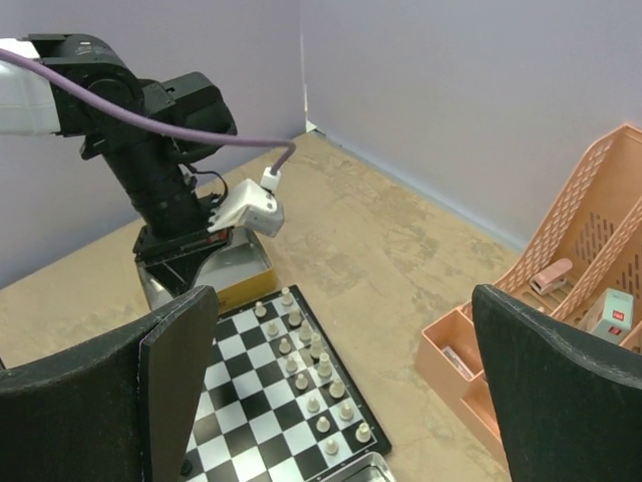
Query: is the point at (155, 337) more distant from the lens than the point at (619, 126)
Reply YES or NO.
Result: NO
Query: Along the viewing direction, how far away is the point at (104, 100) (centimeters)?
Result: 34.2 centimetres
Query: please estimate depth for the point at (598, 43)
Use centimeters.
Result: 51.2 centimetres
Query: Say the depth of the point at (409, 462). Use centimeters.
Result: 51.1 centimetres
